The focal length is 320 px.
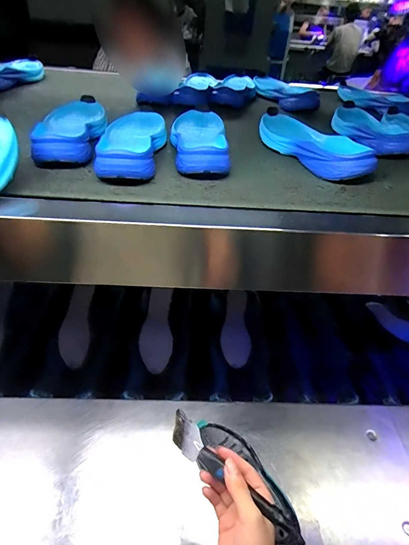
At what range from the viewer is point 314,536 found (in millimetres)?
482

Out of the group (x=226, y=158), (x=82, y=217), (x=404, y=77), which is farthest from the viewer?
(x=404, y=77)

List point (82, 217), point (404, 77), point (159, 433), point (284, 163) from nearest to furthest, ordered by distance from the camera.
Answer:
point (82, 217), point (284, 163), point (159, 433), point (404, 77)

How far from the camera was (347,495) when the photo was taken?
20.75 inches

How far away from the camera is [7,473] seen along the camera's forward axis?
1.675 ft

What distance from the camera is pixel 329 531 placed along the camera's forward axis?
0.49m

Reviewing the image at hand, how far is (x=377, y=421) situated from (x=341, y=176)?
46.2 cm

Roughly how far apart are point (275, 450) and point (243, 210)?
1.404 ft

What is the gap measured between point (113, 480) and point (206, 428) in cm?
16.7

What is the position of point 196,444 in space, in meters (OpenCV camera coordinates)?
(-0.010, 0.198, 0.372)

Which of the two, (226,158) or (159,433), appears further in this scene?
(159,433)

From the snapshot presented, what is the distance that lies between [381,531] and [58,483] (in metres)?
0.50

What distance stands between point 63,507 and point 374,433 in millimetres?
536

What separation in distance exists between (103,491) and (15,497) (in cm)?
13.1

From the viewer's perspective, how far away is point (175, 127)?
53.1 centimetres

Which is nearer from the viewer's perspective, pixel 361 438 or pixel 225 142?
pixel 225 142

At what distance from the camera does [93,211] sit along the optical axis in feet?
1.15

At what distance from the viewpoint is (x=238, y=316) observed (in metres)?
0.75

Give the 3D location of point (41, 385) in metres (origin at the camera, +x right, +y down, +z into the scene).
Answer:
(-0.336, 0.233, 0.667)

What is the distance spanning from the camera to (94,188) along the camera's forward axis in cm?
39.6

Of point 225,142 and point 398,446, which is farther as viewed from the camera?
point 398,446

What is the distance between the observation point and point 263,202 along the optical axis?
412mm

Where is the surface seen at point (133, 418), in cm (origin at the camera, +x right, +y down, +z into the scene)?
(-12.8, 26.4, 58.6)
